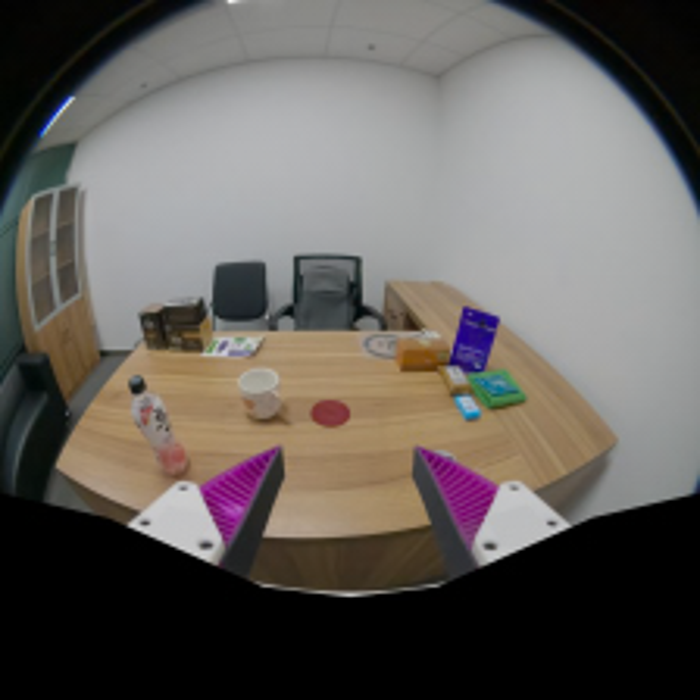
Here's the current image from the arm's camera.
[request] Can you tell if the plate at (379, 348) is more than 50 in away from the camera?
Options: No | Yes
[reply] No
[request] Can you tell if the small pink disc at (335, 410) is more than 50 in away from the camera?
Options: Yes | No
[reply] No
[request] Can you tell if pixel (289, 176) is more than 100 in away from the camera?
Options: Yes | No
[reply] No
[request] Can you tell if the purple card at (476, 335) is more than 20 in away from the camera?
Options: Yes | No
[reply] Yes
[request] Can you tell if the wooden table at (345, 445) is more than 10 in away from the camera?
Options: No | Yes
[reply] Yes
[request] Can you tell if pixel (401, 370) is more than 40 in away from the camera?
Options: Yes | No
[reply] No
